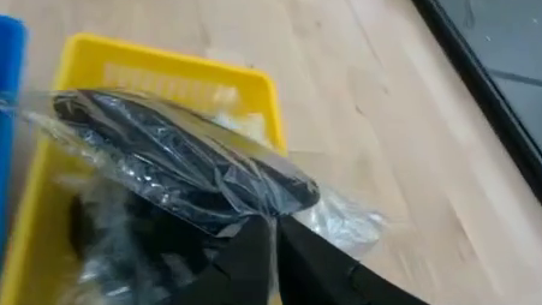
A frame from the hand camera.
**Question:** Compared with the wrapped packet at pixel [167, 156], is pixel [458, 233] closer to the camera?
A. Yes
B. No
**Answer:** B.

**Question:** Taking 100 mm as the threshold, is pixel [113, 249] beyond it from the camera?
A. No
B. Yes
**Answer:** B.

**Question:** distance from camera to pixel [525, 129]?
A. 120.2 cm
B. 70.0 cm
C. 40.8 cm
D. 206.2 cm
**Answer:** C.

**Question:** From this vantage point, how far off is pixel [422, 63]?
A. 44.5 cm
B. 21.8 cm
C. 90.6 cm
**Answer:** A.

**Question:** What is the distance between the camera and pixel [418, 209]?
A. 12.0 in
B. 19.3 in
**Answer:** A.

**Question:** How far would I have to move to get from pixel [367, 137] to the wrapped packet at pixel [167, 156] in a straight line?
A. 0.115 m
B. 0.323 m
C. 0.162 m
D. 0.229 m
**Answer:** D.

